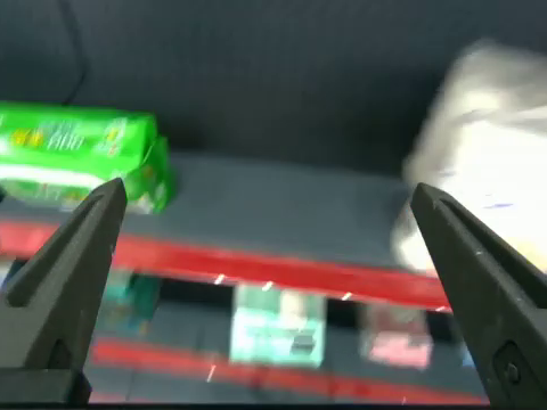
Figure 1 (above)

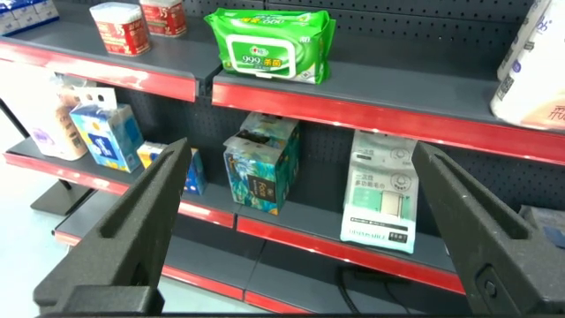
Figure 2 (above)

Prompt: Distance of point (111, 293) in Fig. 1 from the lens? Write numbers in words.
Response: five hundred seventy-eight millimetres

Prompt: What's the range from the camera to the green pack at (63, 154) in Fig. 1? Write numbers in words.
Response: three hundred thirty-four millimetres

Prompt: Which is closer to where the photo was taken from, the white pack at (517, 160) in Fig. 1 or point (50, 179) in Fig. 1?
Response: the white pack at (517, 160) in Fig. 1

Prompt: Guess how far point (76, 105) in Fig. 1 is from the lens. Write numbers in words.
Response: five hundred nineteen millimetres

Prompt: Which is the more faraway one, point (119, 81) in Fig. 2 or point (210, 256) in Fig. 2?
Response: point (210, 256) in Fig. 2

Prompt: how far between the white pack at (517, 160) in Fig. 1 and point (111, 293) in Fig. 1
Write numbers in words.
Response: five hundred fifty-five millimetres

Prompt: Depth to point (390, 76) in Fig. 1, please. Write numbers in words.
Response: five hundred forty-six millimetres

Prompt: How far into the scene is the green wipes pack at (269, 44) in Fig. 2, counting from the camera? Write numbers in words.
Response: four hundred forty-four millimetres

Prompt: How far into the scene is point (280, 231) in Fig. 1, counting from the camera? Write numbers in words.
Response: four hundred sixteen millimetres

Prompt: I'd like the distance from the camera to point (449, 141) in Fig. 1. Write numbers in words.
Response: three hundred forty-three millimetres

